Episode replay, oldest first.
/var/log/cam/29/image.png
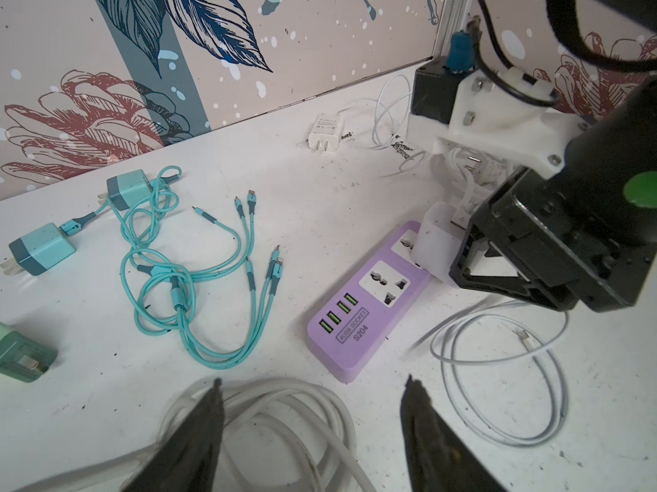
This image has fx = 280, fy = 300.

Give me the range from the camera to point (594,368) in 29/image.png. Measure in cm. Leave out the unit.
23.9

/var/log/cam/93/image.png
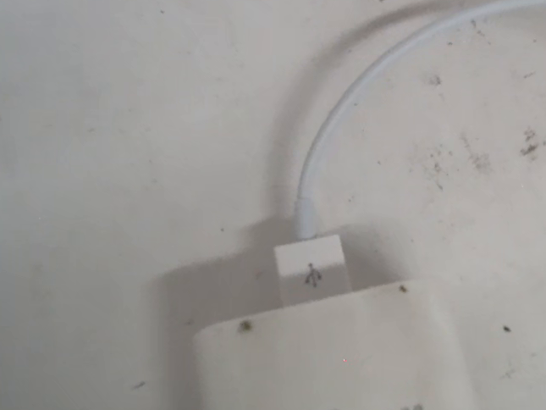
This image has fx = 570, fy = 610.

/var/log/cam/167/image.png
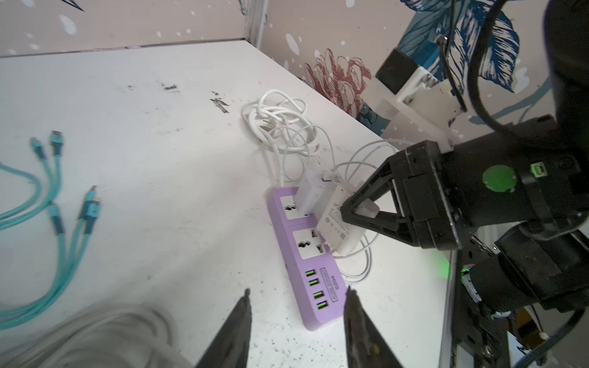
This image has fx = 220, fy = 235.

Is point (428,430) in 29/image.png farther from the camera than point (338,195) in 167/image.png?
No.

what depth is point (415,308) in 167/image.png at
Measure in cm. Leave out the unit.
29.4

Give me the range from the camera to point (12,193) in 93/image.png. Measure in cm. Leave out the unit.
13.5

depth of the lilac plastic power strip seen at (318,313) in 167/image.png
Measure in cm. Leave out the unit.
22.5

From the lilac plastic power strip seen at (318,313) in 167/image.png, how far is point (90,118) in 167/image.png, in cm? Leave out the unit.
38.7

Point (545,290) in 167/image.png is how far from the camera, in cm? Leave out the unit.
24.4

